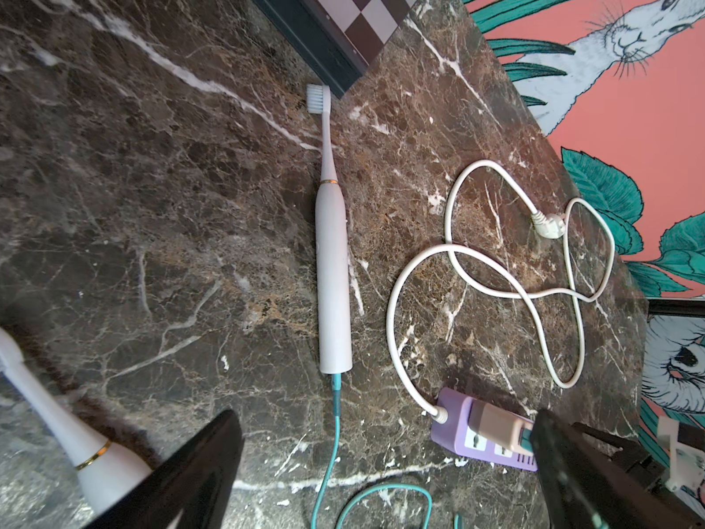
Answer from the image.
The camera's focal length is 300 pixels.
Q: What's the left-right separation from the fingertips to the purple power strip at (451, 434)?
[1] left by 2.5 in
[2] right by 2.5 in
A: 2
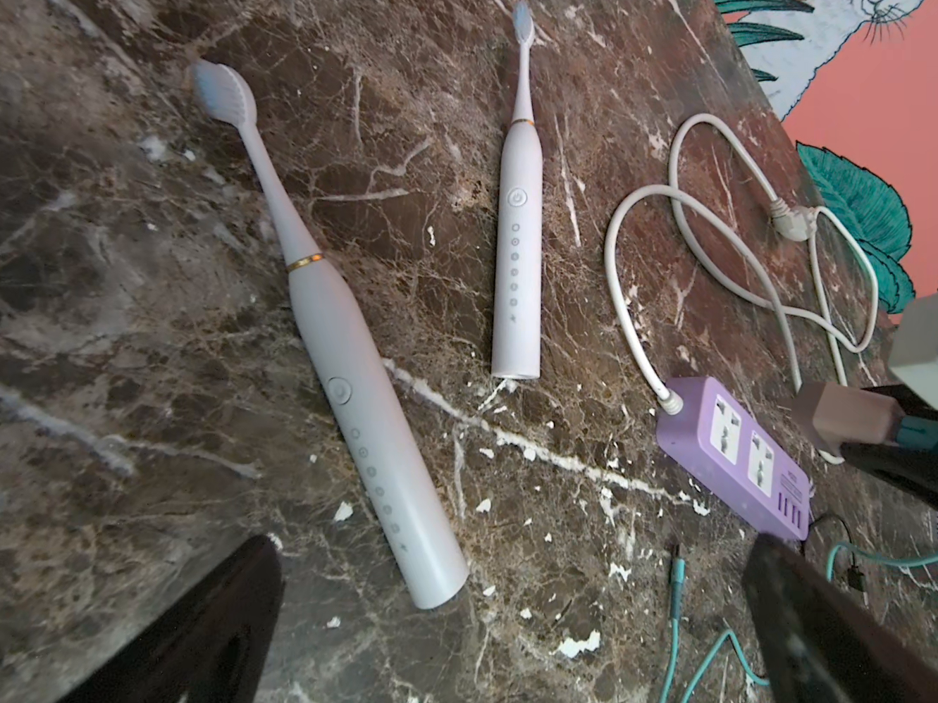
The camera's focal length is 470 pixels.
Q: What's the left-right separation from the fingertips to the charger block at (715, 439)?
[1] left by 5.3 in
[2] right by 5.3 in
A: 2
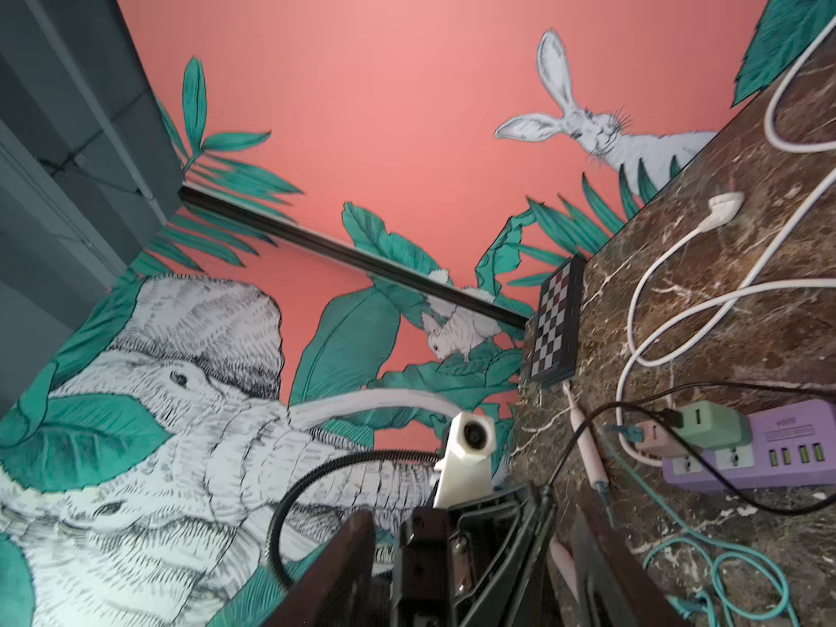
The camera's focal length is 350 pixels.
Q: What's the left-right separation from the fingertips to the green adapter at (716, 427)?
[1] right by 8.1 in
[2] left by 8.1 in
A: 1
